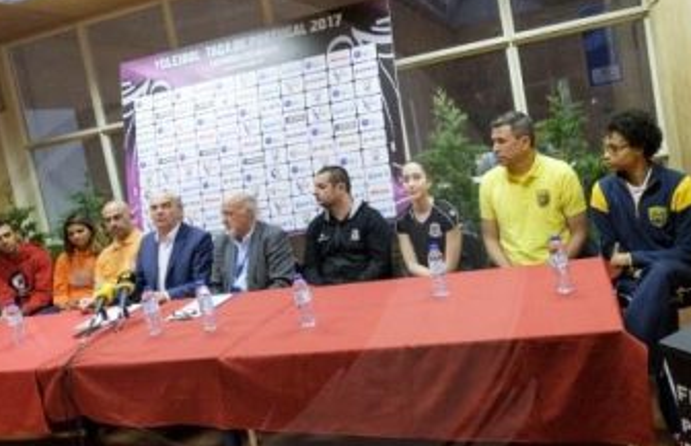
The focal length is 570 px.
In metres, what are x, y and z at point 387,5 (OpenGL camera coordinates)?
(0.29, 1.45, -3.69)

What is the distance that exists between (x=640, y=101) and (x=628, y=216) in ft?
5.47

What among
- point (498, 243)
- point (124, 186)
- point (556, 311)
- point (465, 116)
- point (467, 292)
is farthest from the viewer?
point (124, 186)

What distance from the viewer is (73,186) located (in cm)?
513

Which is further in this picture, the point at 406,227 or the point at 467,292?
the point at 406,227

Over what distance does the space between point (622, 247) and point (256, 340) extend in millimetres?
1511

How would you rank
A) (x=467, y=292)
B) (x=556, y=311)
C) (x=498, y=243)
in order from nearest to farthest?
(x=556, y=311)
(x=467, y=292)
(x=498, y=243)

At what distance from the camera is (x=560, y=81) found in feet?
11.6

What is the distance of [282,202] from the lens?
4115 mm

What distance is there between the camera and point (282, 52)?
3.99m

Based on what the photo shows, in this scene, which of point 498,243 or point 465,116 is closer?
point 498,243

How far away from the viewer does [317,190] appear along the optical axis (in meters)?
2.88

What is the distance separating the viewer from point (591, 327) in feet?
4.81

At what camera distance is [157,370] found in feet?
6.48

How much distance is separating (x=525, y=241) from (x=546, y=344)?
1.24 metres

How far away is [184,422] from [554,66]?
9.91ft

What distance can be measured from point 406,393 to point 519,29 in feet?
9.32

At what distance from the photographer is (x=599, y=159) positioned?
319 cm

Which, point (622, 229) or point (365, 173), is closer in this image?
point (622, 229)

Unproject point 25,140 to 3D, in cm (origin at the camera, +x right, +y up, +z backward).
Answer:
(-277, 74, -527)

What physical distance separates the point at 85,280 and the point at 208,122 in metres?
1.36

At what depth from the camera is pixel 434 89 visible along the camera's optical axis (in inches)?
151

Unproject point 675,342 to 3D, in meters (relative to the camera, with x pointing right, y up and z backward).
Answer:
(0.59, -0.21, -0.97)
